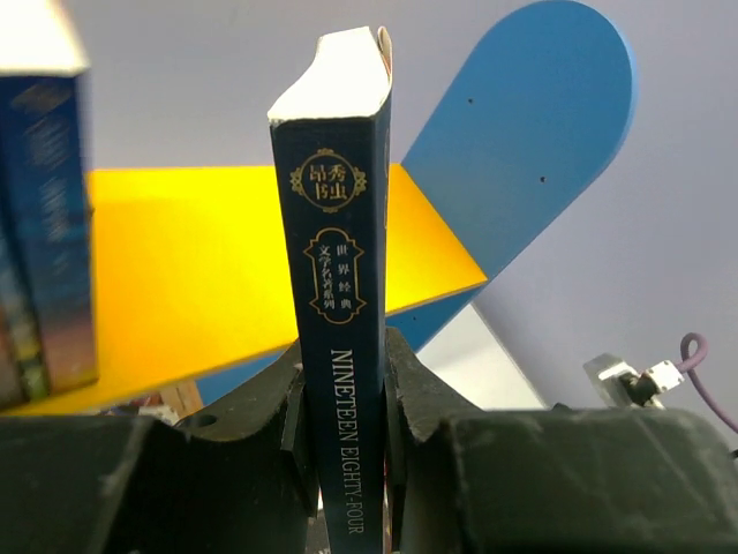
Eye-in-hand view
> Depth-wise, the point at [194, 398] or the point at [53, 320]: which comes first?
The point at [53, 320].
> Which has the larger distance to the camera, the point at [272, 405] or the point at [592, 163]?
The point at [592, 163].
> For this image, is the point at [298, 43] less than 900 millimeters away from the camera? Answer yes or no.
Yes.
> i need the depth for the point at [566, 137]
433 millimeters.
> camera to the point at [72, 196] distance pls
154 millimeters.
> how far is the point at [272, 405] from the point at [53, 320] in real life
172 millimeters.
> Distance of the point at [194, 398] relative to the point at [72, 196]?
407 millimeters.
